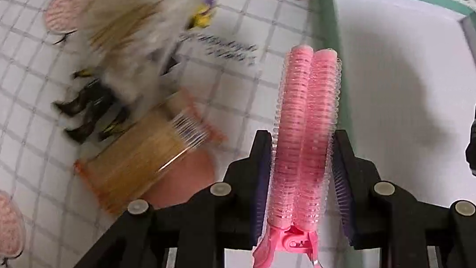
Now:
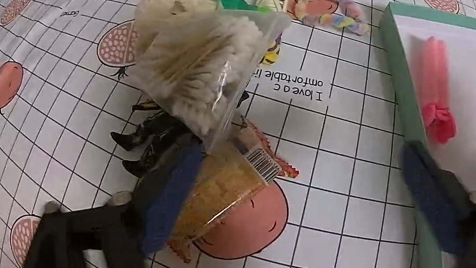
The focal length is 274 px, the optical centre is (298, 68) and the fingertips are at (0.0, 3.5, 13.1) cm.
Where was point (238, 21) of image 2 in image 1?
out of view
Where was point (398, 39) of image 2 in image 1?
[332, 6]
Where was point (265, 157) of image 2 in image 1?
[189, 124]
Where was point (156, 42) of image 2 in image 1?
[93, 10]
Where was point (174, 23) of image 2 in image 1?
out of view
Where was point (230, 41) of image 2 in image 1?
[158, 8]
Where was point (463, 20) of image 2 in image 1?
out of view
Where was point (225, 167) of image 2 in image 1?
[152, 133]
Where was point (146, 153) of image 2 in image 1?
[84, 120]
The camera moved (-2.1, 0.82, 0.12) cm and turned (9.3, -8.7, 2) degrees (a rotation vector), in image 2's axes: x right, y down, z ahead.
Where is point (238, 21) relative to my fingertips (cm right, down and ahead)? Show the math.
Same point in image 1: out of view, so can't triangulate
Depth by eye ≈ 15.5 cm
Right of the camera ≈ -3.5 cm
Down from the camera ≈ -2.8 cm
From the fingertips = (right, down, depth) − fingertips = (-3.5, -2.8, 15.5) − (0.0, 3.5, 13.1) = (-3.5, -6.3, 2.4) cm
Between the fingers? no
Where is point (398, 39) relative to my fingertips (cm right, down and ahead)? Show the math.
Same point in image 1: (332, 6)
Lens distortion: too large to triangulate
Depth by eye ≈ 22.5 cm
Right of the camera ≈ 8.7 cm
Down from the camera ≈ -2.5 cm
From the fingertips = (right, down, depth) − fingertips = (8.7, -2.5, 22.5) − (0.0, 3.5, 13.1) = (8.7, -6.0, 9.4) cm
Between the fingers? no
